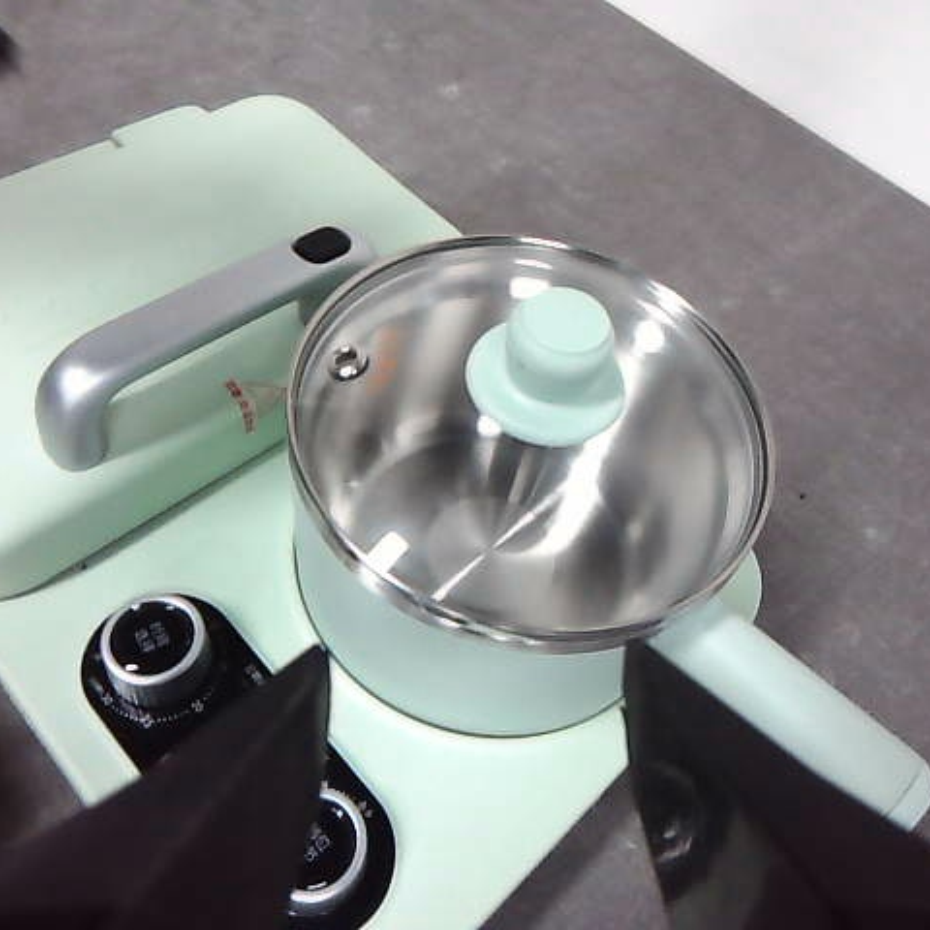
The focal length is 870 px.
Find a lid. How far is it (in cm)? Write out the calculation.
Position in the image: (495, 369)
Edge pixels: (290, 382), (768, 501)
Size in pixels = sqrt((768 - 290)**2 + (501 - 382)**2) = 493 px
Actual size ~ 15.2 cm
Distance = focal length * actual size / size in pixels = 870 * 15.2 / 493 = 26.8 cm
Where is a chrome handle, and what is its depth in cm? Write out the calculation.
Position in the image: (130, 347)
Edge pixels: (39, 435), (331, 227)
Size in pixels = sqrt((331 - 39)**2 + (435 - 227)**2) = 359 px
Actual size ~ 13.0 cm
Distance = focal length * actual size / size in pixels = 870 * 13.0 / 359 = 31.5 cm
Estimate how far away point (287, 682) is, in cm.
10.8
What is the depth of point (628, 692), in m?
0.113
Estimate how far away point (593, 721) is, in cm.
31.8
